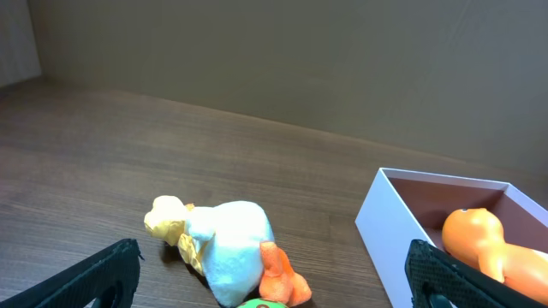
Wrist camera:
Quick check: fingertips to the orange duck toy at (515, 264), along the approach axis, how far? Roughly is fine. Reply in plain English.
Counting only the direction the gripper points, the orange duck toy at (515, 264) is ahead of the jaw tips by 13 cm.
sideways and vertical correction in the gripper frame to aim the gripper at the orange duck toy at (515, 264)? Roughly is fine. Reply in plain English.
The in-plane displacement from the gripper axis to the orange duck toy at (515, 264) amounts to 25 cm right and 15 cm down.
